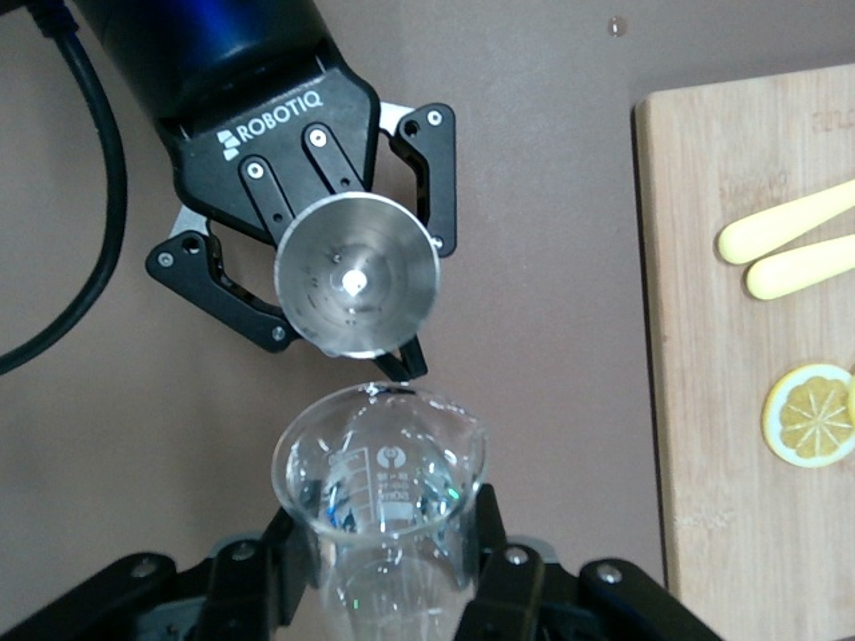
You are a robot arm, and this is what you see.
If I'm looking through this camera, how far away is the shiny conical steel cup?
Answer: about 5.6 in
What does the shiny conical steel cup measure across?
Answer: about 1.7 in
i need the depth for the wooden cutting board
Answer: about 11.5 in
